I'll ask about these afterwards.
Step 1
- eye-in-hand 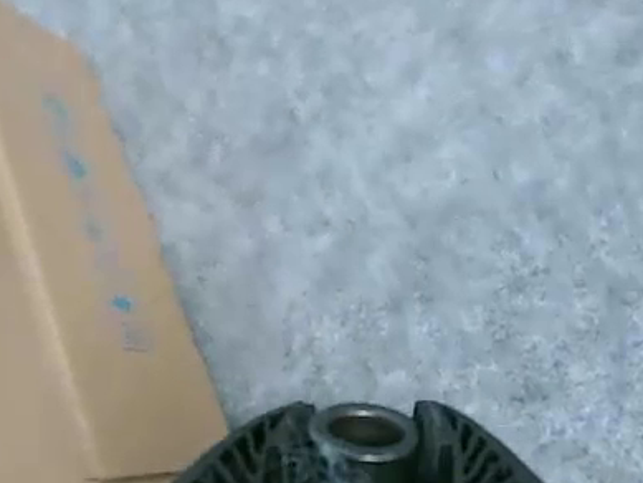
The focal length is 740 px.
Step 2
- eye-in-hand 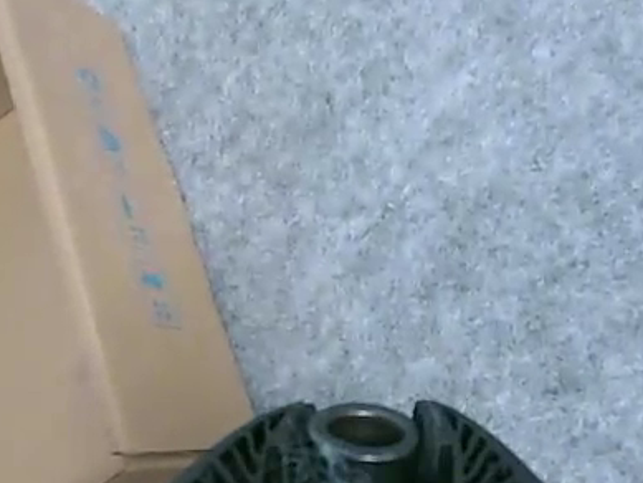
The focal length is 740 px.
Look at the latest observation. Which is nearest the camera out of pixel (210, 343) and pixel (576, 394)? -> pixel (576, 394)
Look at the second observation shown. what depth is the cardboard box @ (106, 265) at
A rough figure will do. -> 182 millimetres
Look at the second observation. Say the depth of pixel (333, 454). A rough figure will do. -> 112 millimetres
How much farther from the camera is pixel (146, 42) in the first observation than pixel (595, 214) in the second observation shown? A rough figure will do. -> 80 millimetres
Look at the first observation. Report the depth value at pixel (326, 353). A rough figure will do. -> 199 millimetres
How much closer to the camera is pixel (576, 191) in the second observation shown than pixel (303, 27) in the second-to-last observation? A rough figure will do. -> 48 millimetres
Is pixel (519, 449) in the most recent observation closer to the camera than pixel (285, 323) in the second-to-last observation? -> yes
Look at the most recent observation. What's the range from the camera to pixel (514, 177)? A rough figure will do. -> 185 millimetres
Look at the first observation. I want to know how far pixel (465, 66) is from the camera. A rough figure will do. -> 198 millimetres
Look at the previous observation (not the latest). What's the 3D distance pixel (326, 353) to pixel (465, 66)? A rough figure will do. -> 85 millimetres
